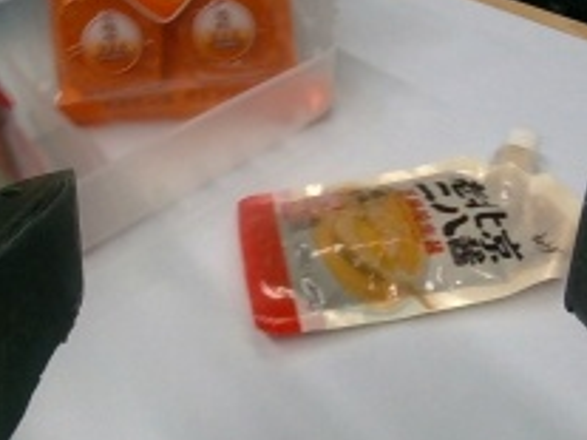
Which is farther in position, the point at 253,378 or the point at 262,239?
the point at 262,239

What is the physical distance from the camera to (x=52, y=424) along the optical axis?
255mm

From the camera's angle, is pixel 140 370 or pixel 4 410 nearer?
pixel 4 410

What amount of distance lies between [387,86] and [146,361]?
24.1cm

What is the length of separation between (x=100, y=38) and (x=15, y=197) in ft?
1.004

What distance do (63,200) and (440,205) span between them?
24.4 cm

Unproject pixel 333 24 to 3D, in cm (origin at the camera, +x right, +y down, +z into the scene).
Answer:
(2.3, -11.6, 35.9)

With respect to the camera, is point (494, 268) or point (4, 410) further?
point (494, 268)

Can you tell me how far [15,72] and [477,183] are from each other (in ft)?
0.936

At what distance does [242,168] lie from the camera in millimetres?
362

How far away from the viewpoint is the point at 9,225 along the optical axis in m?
0.073

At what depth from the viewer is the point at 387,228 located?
29.2cm

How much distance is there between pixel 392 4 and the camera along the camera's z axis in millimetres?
494

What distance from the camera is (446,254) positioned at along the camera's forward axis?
0.283 metres

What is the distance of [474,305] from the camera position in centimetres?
27.9

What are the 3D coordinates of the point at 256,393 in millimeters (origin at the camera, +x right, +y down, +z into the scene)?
(-15, 71, 258)

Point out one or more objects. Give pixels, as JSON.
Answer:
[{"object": "clear tray", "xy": [231, 129]}]

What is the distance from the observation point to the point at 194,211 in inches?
13.35
